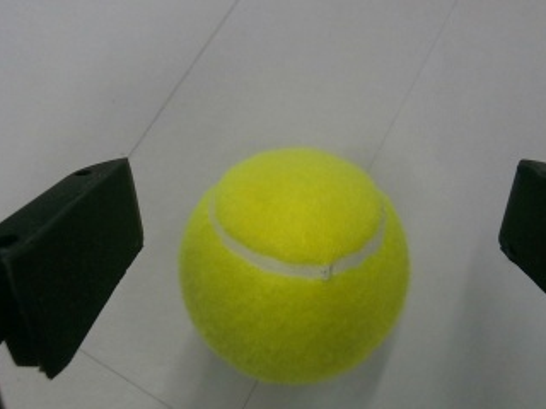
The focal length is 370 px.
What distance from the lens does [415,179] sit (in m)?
0.15

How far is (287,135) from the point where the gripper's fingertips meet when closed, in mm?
55

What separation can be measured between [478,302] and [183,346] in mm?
112

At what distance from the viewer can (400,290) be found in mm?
137

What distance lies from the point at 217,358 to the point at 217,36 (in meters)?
0.14

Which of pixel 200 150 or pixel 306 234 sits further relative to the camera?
pixel 200 150

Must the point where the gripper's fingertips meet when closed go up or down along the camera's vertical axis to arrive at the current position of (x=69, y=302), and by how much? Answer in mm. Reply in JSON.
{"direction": "down", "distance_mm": 22}

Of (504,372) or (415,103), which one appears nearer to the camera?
(504,372)

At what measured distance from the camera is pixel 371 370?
13.2cm

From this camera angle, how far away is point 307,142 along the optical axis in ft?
0.51

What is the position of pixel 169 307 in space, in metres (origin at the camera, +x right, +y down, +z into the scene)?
(-0.038, 0.039, 0.142)

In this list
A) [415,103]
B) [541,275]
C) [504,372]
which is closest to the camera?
[541,275]

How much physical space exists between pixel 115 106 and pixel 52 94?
0.03m

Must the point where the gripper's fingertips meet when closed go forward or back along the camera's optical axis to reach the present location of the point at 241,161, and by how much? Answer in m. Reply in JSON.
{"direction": "forward", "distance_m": 0.047}

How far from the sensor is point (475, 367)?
13.0 centimetres

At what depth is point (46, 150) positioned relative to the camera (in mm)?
161

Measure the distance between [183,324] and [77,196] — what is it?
83mm

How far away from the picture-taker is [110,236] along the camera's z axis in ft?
0.25

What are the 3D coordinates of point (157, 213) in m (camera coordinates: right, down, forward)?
(-0.046, 0.004, 0.151)

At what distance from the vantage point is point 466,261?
0.14 m

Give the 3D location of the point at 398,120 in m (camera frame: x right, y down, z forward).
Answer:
(0.054, -0.036, 0.155)

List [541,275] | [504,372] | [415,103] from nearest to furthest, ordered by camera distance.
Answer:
[541,275] → [504,372] → [415,103]

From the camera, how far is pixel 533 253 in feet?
0.24

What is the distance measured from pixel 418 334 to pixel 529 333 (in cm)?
4.2

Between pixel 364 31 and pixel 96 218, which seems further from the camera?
pixel 364 31

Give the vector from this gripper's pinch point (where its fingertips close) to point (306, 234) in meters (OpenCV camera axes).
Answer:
(0.001, 0.016, 0.029)

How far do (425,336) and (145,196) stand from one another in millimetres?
122
